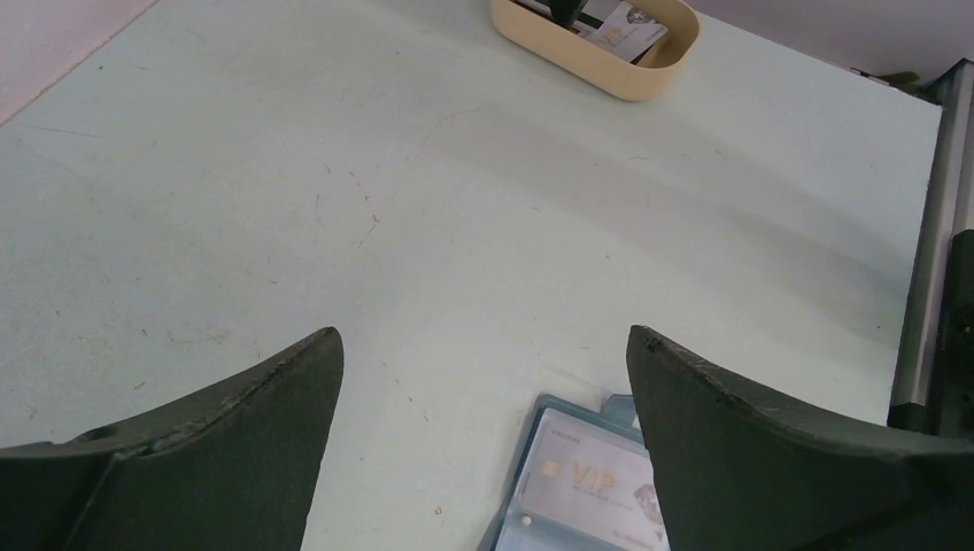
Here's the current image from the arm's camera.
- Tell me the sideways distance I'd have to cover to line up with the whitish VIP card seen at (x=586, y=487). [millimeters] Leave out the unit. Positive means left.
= -61
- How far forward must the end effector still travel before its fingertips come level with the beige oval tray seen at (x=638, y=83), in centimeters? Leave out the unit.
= 31.3
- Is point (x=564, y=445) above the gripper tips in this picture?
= no
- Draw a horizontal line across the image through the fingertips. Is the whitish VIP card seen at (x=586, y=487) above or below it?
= below
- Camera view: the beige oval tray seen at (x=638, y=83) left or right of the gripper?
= right
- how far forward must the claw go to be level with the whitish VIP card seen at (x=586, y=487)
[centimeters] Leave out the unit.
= 1.1
